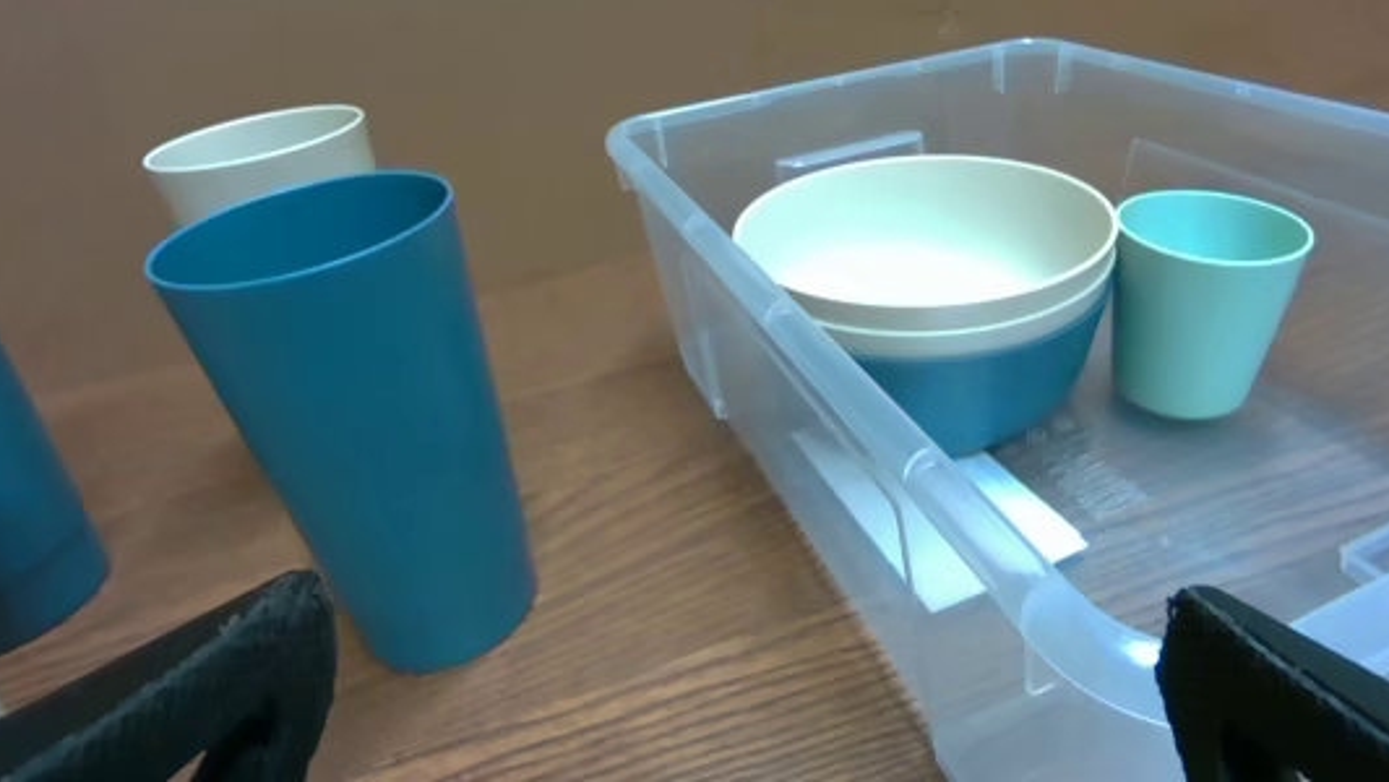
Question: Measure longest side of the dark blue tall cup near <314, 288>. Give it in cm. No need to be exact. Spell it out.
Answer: Eighteen centimetres.

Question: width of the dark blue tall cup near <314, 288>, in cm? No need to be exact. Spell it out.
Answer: Eight centimetres.

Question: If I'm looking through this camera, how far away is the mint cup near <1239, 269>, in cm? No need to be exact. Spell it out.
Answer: Thirty-two centimetres.

